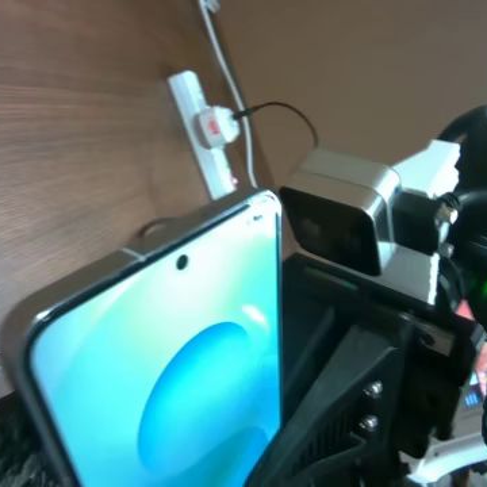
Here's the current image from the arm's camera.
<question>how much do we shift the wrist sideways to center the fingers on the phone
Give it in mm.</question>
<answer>About 27 mm left.</answer>
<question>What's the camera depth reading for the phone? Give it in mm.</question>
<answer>Maybe 82 mm.</answer>
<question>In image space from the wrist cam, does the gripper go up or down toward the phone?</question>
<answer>Should be up.</answer>
